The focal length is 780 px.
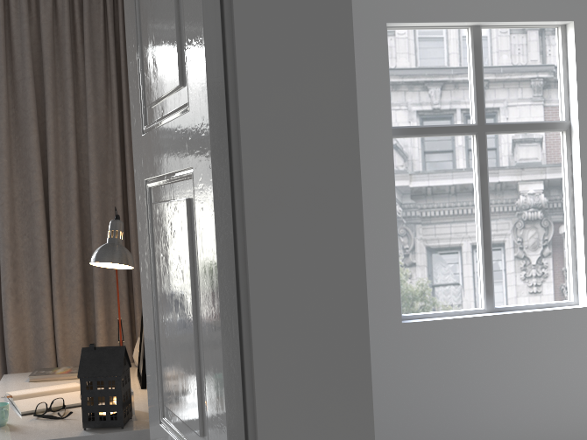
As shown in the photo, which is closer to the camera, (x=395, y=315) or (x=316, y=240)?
(x=316, y=240)

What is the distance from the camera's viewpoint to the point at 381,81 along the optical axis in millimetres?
3908

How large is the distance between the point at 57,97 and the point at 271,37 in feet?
7.43

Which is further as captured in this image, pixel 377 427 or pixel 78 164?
pixel 377 427

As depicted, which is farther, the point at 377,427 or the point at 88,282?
the point at 377,427

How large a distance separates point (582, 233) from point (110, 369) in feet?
9.35

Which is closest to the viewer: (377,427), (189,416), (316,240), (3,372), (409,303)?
(316,240)

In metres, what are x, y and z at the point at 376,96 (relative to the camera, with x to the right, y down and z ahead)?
(0.41, -0.61, 3.90)

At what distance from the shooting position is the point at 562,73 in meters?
4.25

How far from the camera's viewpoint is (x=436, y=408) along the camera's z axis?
157 inches

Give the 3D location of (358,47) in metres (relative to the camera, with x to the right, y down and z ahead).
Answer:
(0.32, -0.85, 3.88)

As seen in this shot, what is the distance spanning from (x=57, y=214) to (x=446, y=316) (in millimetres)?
2026

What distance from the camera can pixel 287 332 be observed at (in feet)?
4.69

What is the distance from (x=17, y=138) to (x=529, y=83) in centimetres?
577

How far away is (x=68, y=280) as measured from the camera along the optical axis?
3.40 m

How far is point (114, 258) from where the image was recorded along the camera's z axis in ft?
9.14

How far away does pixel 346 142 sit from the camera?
4.79 feet

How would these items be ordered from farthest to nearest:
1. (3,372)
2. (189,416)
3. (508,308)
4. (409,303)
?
1. (409,303)
2. (508,308)
3. (3,372)
4. (189,416)

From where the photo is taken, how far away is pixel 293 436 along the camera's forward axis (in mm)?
1431

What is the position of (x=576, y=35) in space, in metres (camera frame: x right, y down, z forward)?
(1.47, -0.96, 4.18)

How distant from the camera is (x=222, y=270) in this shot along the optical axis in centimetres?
140

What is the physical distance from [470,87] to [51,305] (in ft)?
7.86

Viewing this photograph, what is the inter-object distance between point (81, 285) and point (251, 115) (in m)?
2.23
